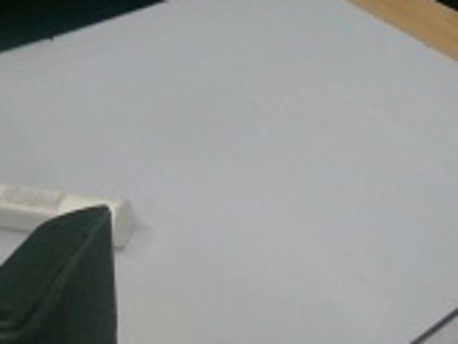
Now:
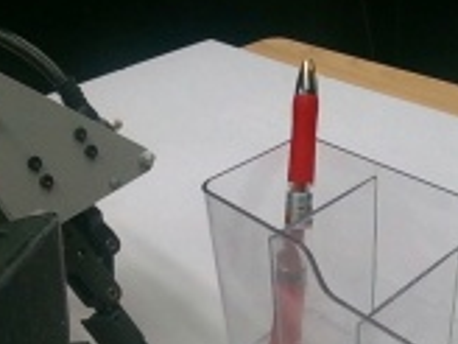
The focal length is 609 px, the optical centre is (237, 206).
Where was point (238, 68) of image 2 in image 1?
[316, 13]
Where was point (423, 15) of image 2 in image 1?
out of view
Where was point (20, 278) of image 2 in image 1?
on the gripper
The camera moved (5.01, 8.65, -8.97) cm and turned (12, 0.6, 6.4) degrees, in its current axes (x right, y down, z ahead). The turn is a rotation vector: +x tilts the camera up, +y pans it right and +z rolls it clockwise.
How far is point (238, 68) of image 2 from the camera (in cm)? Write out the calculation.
Same point in image 1: (316, 13)
Lens distortion: small
Corrected for the turn = (316, 13) rotated by (-12, -0.6, -6.4) degrees = (292, 140)
Parallax in y = 140 - 68 = 72 px
Pixels from centre = 140 - 206 = -66 px
Depth = (focal length * move down - pixels from centre * move ahead) / parallax = (609 * 8.65 - (-66) * (-8.97)) / 72 = (5267.85 - 592.02) / 72 = 4675.83 / 72 = 64.9 cm
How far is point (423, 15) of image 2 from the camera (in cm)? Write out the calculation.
Same point in image 1: out of view, so can't triangulate
Depth by eye ≈ 165.8 cm
